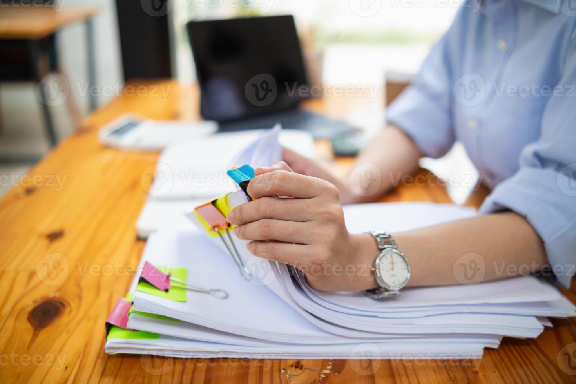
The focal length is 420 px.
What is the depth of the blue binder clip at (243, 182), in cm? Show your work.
Endpoints: (229, 170), (252, 200)
Physical span ~ 4.2 cm
Span in the image = sqrt((252 - 229)**2 + (200 - 170)**2) = 38 px
Depth = focal length * physical span / span in the image = 420 * 4.2 / 38 = 46.4 cm
